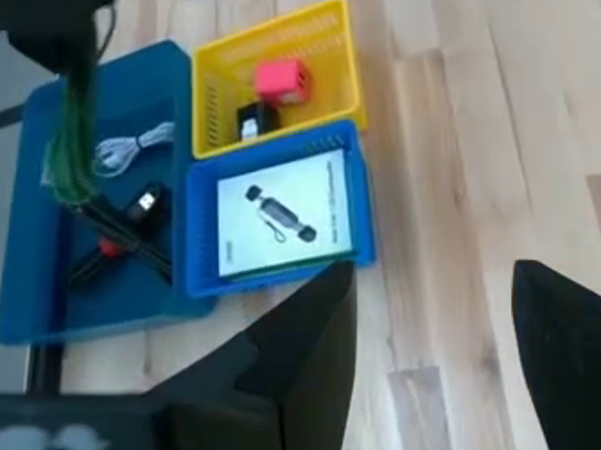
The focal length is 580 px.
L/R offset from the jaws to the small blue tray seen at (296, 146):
Left by 0.084 meters.
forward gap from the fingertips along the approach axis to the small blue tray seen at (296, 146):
0.357 meters.
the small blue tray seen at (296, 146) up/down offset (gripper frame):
Down by 0.074 meters.
